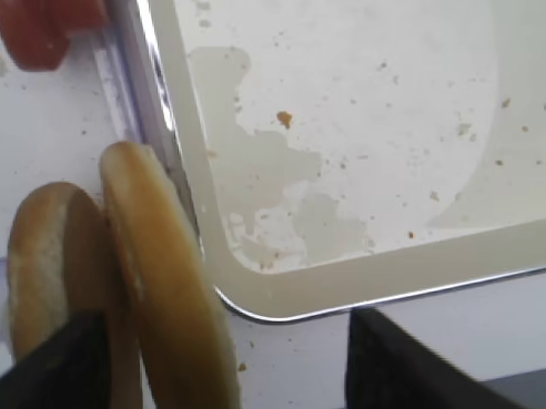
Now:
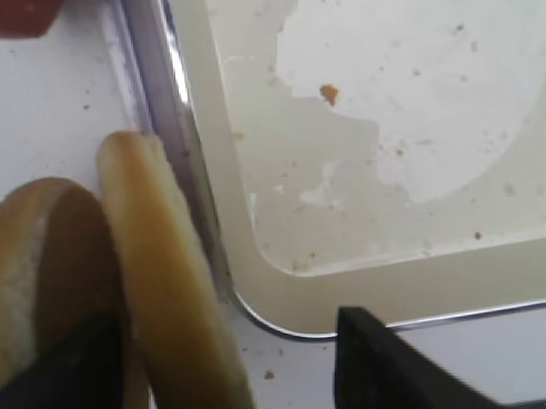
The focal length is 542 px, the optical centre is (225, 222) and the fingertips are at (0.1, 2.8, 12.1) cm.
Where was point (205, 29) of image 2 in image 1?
[184, 68]
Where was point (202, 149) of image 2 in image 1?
[182, 164]
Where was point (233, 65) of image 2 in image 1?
[207, 98]
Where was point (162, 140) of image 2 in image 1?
[153, 148]
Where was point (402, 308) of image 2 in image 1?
[354, 294]
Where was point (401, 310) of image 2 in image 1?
[353, 296]
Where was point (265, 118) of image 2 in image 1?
[234, 139]
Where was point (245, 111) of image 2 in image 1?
[217, 134]
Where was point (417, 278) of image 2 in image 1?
[365, 271]
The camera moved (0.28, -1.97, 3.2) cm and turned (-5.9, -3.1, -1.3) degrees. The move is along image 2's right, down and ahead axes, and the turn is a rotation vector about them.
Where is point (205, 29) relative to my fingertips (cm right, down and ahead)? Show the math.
Match in image 1: (184, 68)
Lens distortion: small
Without the rotation = (184, 68) rotated by (5.9, 3.1, 1.3) degrees = (217, 6)
Disparity in y = 6 - 29 = -23 px
Pixels from centre = 6 - 222 = -216 px
Depth = (focal length * move down - pixels from centre * move ahead) / disparity = (542 * (-1.97) - (-216) * 3.2) / (-23) = (-1067.74 - (-691.2)) / (-23) = -376.54 / (-23) = 16.4 cm
Right of the camera = (x - centre x) * depth / focal length = (205 - 225) * 16.4 / 542 = -0.6 cm
Down from the camera = (y - centre y) * depth / focal length = (29 - 222) * 16.4 / 542 = -5.8 cm
Offset = (right, down, depth) - fingertips = (-0.6, -5.8, 16.4) - (0.1, 2.8, 12.1) = (-0.7, -8.6, 4.3) cm
If I closed now, would that point be between the fingertips? no
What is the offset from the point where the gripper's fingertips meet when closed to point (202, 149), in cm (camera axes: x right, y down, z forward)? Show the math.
Match in image 1: (182, 164)
Lens distortion: small
Without the rotation = (182, 164) rotated by (5.9, 3.1, 1.3) degrees = (213, 106)
Disparity in y = 106 - 149 = -43 px
Pixels from centre = 106 - 222 = -116 px
Depth = (focal length * move down - pixels from centre * move ahead) / disparity = (542 * (-1.97) - (-116) * 3.2) / (-43) = (-1067.74 - (-371.2)) / (-43) = -696.54 / (-43) = 16.2 cm
Right of the camera = (x - centre x) * depth / focal length = (202 - 225) * 16.2 / 542 = -0.7 cm
Down from the camera = (y - centre y) * depth / focal length = (149 - 222) * 16.2 / 542 = -2.2 cm
Offset = (right, down, depth) - fingertips = (-0.7, -2.2, 16.2) - (0.1, 2.8, 12.1) = (-0.8, -5.0, 4.1) cm
If I closed now, would that point be between the fingertips? no
